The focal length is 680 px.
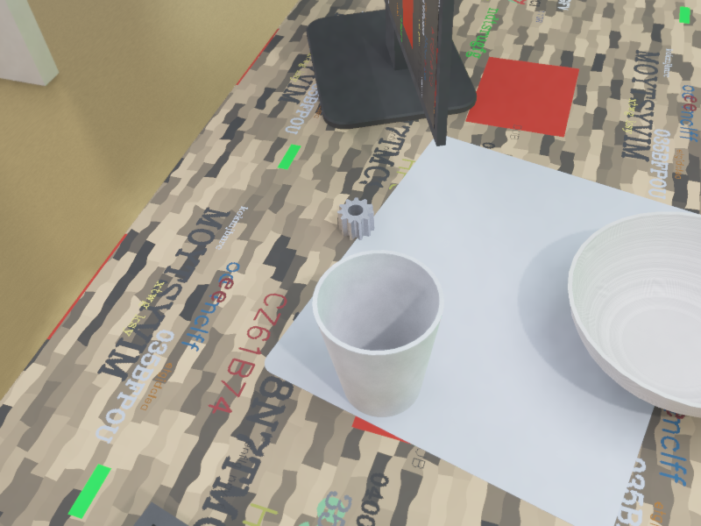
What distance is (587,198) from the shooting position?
2.102ft

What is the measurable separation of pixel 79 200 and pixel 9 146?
15.05 inches

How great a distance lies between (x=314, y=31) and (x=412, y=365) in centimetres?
53.7

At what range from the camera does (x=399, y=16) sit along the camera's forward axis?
2.097ft

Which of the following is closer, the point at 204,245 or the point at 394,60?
the point at 204,245

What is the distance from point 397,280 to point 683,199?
0.320m

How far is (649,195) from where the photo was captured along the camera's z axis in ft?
2.097

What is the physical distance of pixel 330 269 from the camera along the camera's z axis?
46.6 centimetres

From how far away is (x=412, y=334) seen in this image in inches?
20.14

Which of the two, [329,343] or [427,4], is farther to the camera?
[427,4]

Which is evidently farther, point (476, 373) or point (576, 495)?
point (476, 373)

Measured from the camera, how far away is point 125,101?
2.216 meters

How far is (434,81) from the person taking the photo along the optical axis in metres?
0.528

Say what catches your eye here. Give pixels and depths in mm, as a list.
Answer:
- monitor (379, 72): 777 mm
- gear (356, 218): 610 mm
- cup (379, 319): 518 mm

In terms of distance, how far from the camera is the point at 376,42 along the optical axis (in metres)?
0.818

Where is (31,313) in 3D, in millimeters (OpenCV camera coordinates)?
(-777, 123, 1665)

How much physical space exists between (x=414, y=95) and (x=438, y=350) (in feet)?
1.059

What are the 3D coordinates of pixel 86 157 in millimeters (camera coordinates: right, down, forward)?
(-791, -316, 2042)
